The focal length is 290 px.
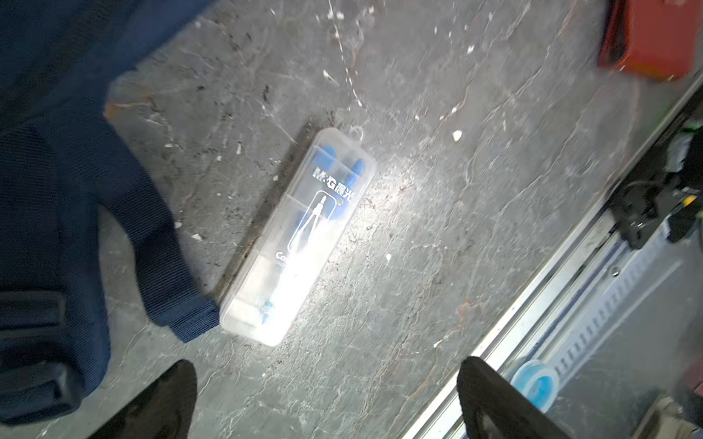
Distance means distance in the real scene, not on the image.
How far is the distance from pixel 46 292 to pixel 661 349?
638 mm

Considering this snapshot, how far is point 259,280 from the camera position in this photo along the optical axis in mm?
172

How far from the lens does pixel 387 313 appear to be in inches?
8.72

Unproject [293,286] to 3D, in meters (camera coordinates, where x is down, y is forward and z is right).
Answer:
(0.041, 0.184, -0.039)

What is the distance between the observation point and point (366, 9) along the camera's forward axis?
17.8cm

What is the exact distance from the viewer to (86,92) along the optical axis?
0.122 m

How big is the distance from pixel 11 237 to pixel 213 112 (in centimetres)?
10.8

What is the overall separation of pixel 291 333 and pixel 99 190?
0.443 feet

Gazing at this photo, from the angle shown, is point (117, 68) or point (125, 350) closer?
point (117, 68)

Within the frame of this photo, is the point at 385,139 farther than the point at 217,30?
Yes

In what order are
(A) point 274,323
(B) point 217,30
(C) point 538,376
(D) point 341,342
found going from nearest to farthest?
(B) point 217,30
(A) point 274,323
(D) point 341,342
(C) point 538,376

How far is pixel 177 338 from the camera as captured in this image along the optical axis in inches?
6.43

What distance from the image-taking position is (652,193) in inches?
12.12

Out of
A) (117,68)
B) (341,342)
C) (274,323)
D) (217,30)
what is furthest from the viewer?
(341,342)

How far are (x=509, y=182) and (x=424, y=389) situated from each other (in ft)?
0.590

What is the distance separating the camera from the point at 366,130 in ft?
0.626

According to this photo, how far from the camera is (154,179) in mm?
146

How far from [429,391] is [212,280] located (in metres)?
0.204

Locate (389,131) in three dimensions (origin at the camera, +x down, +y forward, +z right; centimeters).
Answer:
(-5.6, 19.8, 2.5)

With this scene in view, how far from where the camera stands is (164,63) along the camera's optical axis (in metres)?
0.140

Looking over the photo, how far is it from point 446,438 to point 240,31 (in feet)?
1.128

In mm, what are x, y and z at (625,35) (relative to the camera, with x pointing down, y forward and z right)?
(-144, 257, 227)

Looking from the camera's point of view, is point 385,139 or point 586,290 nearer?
point 385,139
